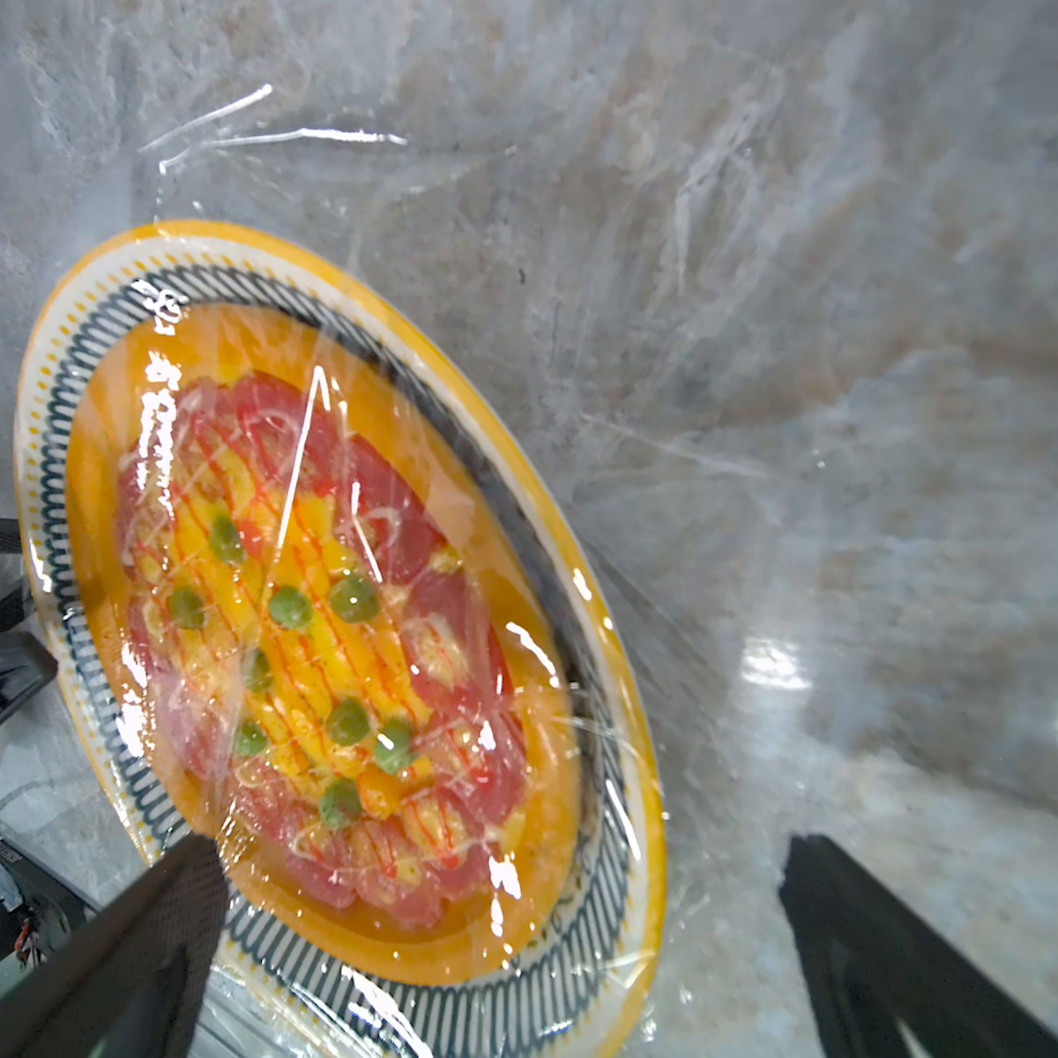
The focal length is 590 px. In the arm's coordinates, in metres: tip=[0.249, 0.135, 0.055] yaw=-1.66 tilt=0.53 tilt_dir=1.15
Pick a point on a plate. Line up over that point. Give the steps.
Plate: pixel (562, 997)
Where the gripper would land: (583, 771)
Gap right in the picture ≈ -0.001 m
Gap up in the picture ≈ -0.052 m
Picture right, in the arm's axes = (cos(yaw), sin(yaw)) = (cos(-1.66), sin(-1.66)) = (-0.089, -0.996)
Picture up, in the arm's axes = (-sin(yaw), cos(yaw)) = (0.996, -0.089)
Move = gap right * picture right + gap up * picture up = -0.001 * (-0.089, -0.996) + (-0.052) * (0.996, -0.089) = (-0.052, 0.006) m
Target = tip + move = (0.249, 0.135) + (-0.052, 0.006) = (0.197, 0.141) m
Length of the move = sqrt((-0.052)^2 + 0.006^2) = 0.052 m
Already lined up (within 0.02 m)? 0.052 >= 0.02, so no
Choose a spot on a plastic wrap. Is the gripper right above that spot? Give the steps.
Plastic wrap: pixel (350, 685)
Where the gripper would land: (583, 771)
Gap right in the picture ≈ -0.061 m
Gap up in the picture ≈ 0.000 m
Picture right, in the arm's axes = (cos(yaw), sin(yaw)) = (cos(-1.66), sin(-1.66)) = (-0.089, -0.996)
Picture up, in the arm's axes = (-sin(yaw), cos(yaw)) = (0.996, -0.089)
Move = gap right * picture right + gap up * picture up = -0.061 * (-0.089, -0.996) + 0.000 * (0.996, -0.089) = (0.005, 0.061) m
Target = tip + move = (0.249, 0.135) + (0.005, 0.061) = (0.254, 0.196) m
Length of the move = sqrt(0.005^2 + 0.061^2) = 0.061 m
Lined up (within 0.02 m)? 0.061 >= 0.02, so no
